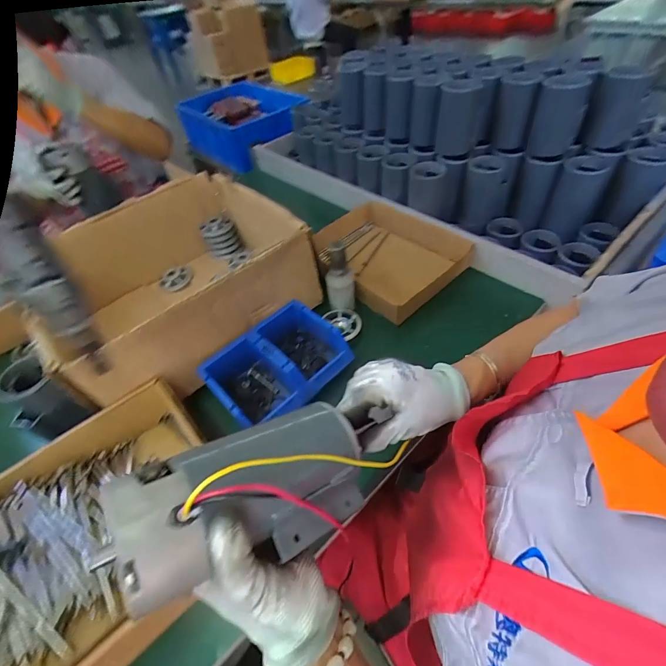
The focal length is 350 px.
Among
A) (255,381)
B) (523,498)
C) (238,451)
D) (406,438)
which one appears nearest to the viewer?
(523,498)

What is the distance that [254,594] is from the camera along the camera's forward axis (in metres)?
0.21

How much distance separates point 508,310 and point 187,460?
0.62 metres

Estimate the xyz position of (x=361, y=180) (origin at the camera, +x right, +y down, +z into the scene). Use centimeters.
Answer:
(7.0, -37.8, 85.3)

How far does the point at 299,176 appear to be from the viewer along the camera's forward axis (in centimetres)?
102.0

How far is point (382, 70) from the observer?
960 mm

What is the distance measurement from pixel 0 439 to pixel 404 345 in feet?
2.39

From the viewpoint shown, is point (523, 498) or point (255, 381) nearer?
point (523, 498)

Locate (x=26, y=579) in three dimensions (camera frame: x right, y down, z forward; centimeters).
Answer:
(-33.6, 27.0, 37.8)

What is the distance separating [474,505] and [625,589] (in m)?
0.10

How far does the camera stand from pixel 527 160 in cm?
80.1

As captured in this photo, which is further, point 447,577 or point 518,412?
point 518,412

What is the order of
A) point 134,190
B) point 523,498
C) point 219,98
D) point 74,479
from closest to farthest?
point 523,498, point 74,479, point 134,190, point 219,98

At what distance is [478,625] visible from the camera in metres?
0.19

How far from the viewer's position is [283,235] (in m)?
0.68

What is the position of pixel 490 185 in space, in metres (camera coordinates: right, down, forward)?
(0.357, -0.333, 0.782)

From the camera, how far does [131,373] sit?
0.52 metres

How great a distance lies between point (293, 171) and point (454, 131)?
45.3cm

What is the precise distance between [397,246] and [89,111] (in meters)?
0.77

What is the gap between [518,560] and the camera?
0.19 metres

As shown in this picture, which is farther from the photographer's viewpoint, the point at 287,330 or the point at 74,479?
the point at 287,330

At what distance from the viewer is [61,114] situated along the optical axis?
804 millimetres

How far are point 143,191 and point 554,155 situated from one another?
109.7cm
